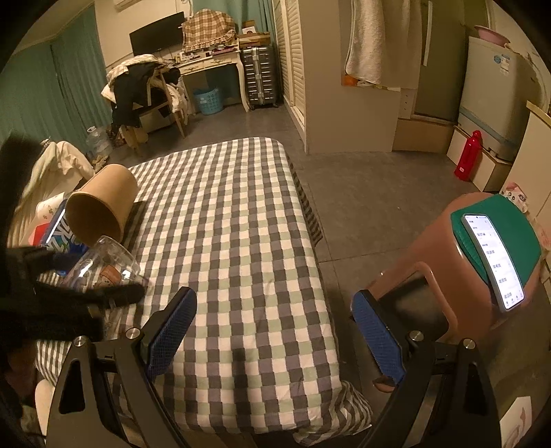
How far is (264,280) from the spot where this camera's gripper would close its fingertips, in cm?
4.4

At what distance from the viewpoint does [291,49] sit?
1263mm

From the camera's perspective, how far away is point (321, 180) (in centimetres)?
111.5

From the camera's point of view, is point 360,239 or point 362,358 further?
point 360,239

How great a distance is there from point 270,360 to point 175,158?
1.167 ft

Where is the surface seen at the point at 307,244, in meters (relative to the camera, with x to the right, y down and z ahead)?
(0.029, 0.012, 0.194)

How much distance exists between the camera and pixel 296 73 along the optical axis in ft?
4.200

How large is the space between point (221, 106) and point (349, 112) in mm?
1743

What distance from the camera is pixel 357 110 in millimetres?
1044

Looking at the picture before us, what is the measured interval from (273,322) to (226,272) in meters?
0.061

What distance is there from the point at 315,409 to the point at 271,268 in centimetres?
12.0

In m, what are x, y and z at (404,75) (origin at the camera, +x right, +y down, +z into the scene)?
(0.756, -0.915, 0.823)

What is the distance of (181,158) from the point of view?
33.8 centimetres

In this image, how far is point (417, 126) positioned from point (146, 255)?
5.419 feet

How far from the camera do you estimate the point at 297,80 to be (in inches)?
52.61

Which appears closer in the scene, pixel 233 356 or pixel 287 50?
pixel 233 356

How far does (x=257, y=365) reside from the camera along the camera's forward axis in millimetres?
127

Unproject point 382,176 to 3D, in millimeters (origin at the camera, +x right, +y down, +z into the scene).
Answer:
(627, -322, 1108)

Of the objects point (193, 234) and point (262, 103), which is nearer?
point (193, 234)

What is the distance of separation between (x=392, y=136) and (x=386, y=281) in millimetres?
1165

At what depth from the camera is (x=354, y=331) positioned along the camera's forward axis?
61.5 cm

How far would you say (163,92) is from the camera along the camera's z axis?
135.4 cm

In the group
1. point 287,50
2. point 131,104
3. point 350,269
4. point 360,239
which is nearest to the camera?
point 350,269

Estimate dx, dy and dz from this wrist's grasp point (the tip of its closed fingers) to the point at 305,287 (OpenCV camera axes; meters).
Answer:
(0.023, 0.009, 0.036)

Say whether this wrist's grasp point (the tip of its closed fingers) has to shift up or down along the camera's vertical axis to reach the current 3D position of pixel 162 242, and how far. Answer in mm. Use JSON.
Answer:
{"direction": "up", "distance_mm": 24}

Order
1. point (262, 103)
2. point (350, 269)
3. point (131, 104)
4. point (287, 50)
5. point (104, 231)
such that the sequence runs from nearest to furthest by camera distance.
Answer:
1. point (104, 231)
2. point (350, 269)
3. point (131, 104)
4. point (287, 50)
5. point (262, 103)

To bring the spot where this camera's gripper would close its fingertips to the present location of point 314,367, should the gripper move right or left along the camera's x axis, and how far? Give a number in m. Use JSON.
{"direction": "right", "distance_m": 0.025}
